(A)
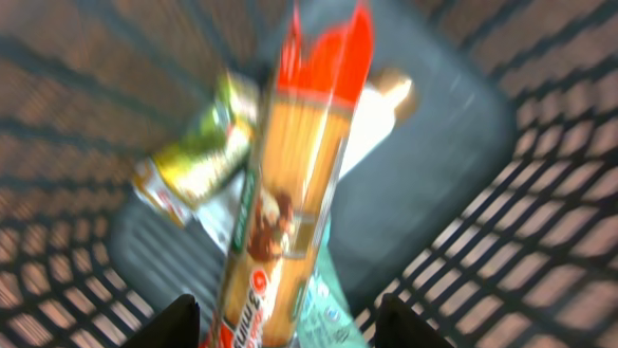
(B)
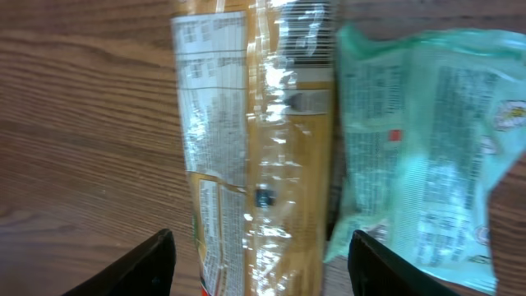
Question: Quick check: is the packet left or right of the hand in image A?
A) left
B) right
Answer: A

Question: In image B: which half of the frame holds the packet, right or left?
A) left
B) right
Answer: B

